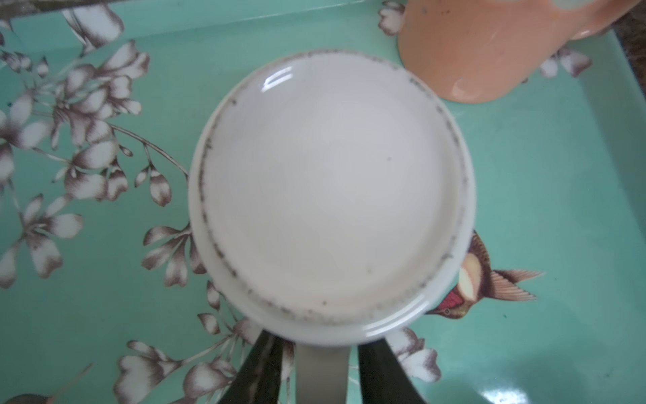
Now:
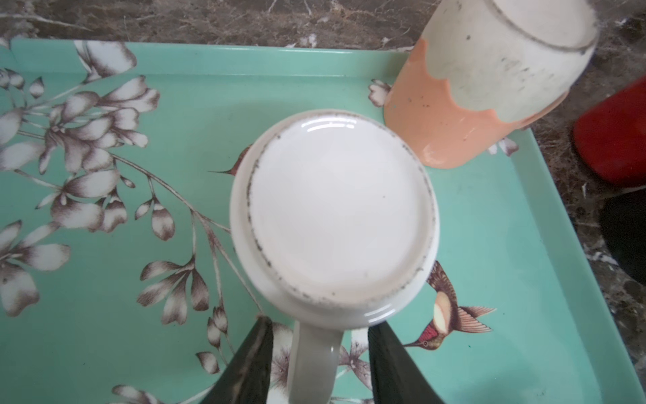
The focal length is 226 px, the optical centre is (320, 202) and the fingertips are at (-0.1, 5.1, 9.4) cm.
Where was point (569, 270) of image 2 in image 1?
out of view
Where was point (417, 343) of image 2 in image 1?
[437, 311]
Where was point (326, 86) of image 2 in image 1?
[326, 20]
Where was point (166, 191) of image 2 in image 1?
[161, 157]
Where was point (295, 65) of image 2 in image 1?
[288, 0]
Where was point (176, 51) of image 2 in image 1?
[159, 5]
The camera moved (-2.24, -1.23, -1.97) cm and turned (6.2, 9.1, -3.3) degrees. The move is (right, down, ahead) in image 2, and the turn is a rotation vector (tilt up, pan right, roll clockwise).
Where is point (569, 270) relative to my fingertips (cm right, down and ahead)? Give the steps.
Same point in image 1: out of view, so can't triangulate
Depth by eye ~ 17.2 cm
Right of the camera ~ 19.0 cm
Down from the camera ~ 4.9 cm
Offset = (right, down, depth) - fingertips = (19.0, 4.9, 17.2) - (-0.1, 5.1, 9.4) = (19.1, -0.2, 7.8) cm
If I closed now, would that point be between the fingertips? no
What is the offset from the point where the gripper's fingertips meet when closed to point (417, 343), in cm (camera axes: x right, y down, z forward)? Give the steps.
Same point in image 1: (437, 311)
Lens distortion: small
Without the rotation = (437, 311) rotated by (-6.2, -9.1, 3.3) degrees = (393, 340)
Shift in x = 393 - 417 = -24 px
Pixels from centre = 393 - 320 = 73 px
Depth = (focal length * move right - pixels from centre * move ahead) / shift = (226 * (-2.24) - 73 * (-1.97)) / (-24) = (-506.24 - (-143.81)) / (-24) = -362.43 / (-24) = 15.1 cm
Right of the camera ~ 6.5 cm
Down from the camera ~ 8.8 cm
Offset = (right, down, depth) - fingertips = (6.5, 8.8, 15.1) - (-0.1, 5.1, 9.4) = (6.6, 3.7, 5.7) cm
If I closed now, would that point be between the fingertips? no
